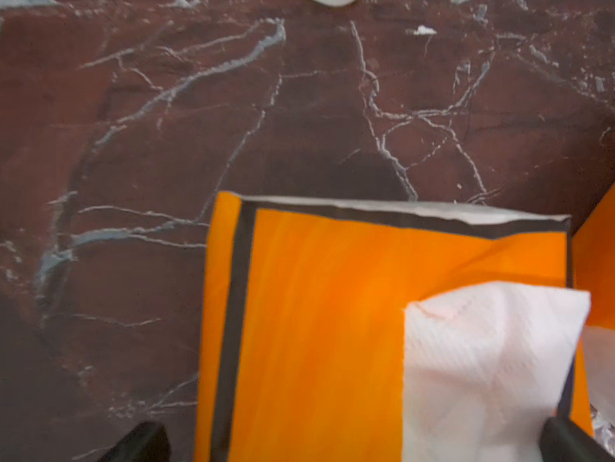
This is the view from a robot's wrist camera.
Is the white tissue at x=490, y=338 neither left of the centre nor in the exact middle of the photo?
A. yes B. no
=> A
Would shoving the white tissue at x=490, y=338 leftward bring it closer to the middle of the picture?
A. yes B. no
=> A
